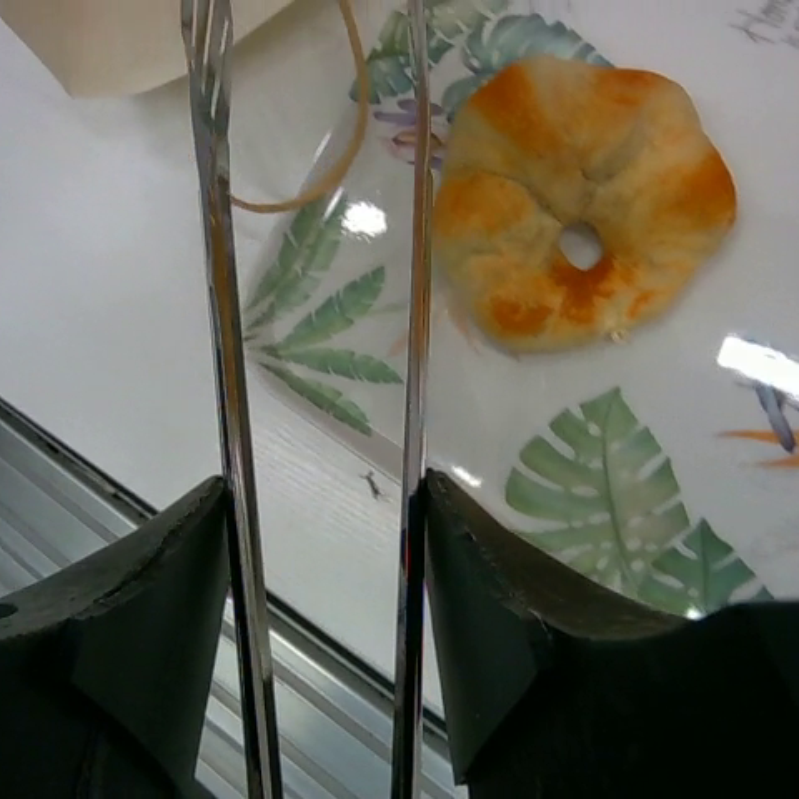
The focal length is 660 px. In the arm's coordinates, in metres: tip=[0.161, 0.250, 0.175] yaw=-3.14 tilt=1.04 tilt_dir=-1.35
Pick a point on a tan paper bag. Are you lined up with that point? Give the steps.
Tan paper bag: pixel (105, 49)
Where the gripper would land if lowered straight down: (458, 488)
Error right in the image ≈ -0.181 m
Error up in the image ≈ 0.238 m
Image right, in the arm's axes = (cos(yaw), sin(yaw)) = (cos(-3.14), sin(-3.14)) = (-1.000, -0.002)
Image up, in the arm's axes = (-sin(yaw), cos(yaw)) = (0.002, -1.000)
Move = error right * image right + error up * image up = -0.181 * (-1.000, -0.002) + 0.238 * (0.002, -1.000) = (0.181, -0.238) m
Goal = tip + move = (0.161, 0.250) + (0.181, -0.238) = (0.342, 0.012) m
Distance to move = sqrt(0.181^2 + (-0.238)^2) = 0.299 m
Lined up (within 0.02 m)? 0.299 >= 0.02, so no
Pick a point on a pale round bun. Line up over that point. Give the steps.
Pale round bun: pixel (565, 142)
Where the gripper would land if lowered straight down: (458, 488)
Error right in the image ≈ 0.052 m
Error up in the image ≈ 0.120 m
Image right, in the arm's axes = (cos(yaw), sin(yaw)) = (cos(-3.14), sin(-3.14)) = (-1.000, -0.002)
Image up, in the arm's axes = (-sin(yaw), cos(yaw)) = (0.002, -1.000)
Move = error right * image right + error up * image up = 0.052 * (-1.000, -0.002) + 0.120 * (0.002, -1.000) = (-0.052, -0.120) m
Goal = tip + move = (0.161, 0.250) + (-0.052, -0.120) = (0.109, 0.130) m
Distance to move = sqrt((-0.052)^2 + (-0.120)^2) = 0.131 m
Lined up before the move (within 0.02 m)? 0.131 >= 0.02, so no
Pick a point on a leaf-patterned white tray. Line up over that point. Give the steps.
Leaf-patterned white tray: pixel (616, 453)
Where the gripper would land if lowered straight down: (458, 488)
Error right in the image ≈ 0.064 m
Error up in the image ≈ 0.014 m
Image right, in the arm's axes = (cos(yaw), sin(yaw)) = (cos(-3.14), sin(-3.14)) = (-1.000, -0.002)
Image up, in the arm's axes = (-sin(yaw), cos(yaw)) = (0.002, -1.000)
Move = error right * image right + error up * image up = 0.064 * (-1.000, -0.002) + 0.014 * (0.002, -1.000) = (-0.064, -0.014) m
Goal = tip + move = (0.161, 0.250) + (-0.064, -0.014) = (0.097, 0.236) m
Distance to move = sqrt((-0.064)^2 + (-0.014)^2) = 0.066 m
Lined up before the move (within 0.02 m)? 0.066 >= 0.02, so no
